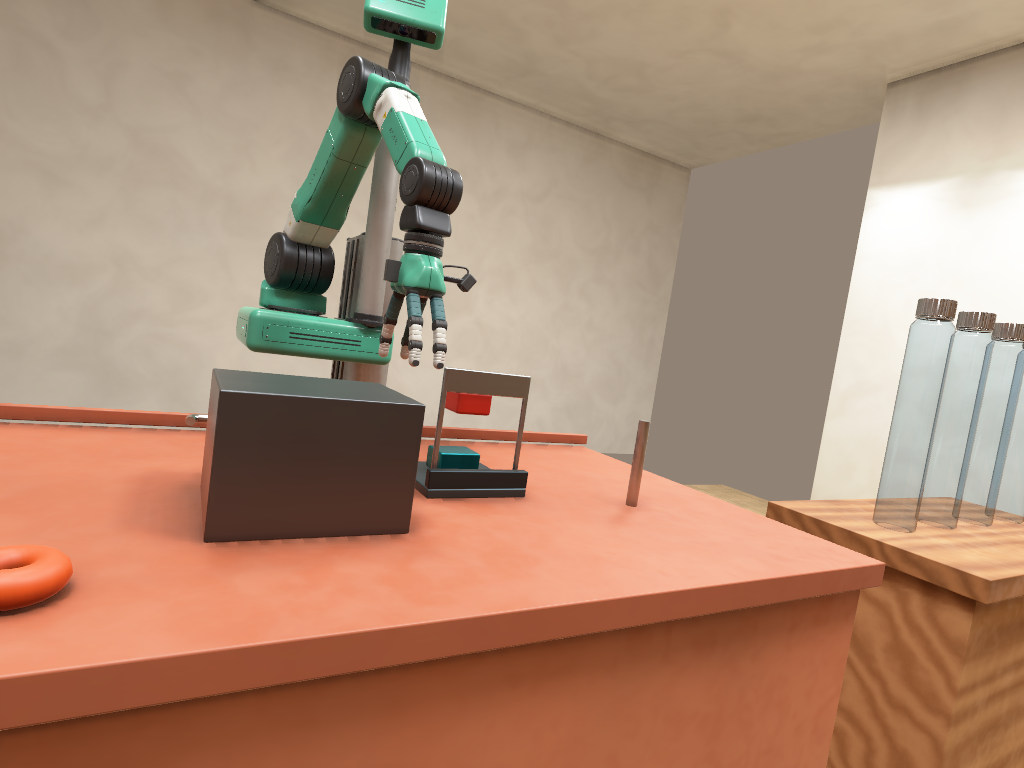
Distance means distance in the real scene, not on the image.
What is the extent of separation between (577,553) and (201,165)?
432.7 centimetres

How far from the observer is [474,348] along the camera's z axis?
511.0 cm

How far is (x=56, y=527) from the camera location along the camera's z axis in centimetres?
46.8

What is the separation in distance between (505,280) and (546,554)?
4.734 m

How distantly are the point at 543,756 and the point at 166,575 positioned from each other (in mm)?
340

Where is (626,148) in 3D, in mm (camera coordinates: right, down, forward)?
(1121, -2305, 5618)

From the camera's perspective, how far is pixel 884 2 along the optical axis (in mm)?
3052

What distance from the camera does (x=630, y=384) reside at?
19.850 feet

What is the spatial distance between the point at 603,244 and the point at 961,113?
2.848 meters

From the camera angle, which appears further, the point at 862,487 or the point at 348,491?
the point at 862,487

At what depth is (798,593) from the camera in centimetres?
61.8

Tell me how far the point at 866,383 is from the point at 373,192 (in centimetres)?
375.0

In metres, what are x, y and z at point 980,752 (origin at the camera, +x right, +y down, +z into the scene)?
(0.833, 0.655, 1.021)

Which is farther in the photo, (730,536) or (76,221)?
(76,221)

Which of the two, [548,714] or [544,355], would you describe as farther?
[544,355]

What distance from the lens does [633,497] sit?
2.602 ft

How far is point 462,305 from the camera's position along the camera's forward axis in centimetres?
499.9

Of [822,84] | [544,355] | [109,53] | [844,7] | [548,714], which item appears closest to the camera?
[548,714]

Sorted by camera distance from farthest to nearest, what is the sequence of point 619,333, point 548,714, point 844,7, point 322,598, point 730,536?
point 619,333, point 844,7, point 730,536, point 548,714, point 322,598

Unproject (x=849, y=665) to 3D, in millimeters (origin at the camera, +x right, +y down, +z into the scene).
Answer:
(638, 532, 1086)

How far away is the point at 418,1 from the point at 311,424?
93.9 centimetres

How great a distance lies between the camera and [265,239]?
13.699ft

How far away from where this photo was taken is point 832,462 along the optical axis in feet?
12.925
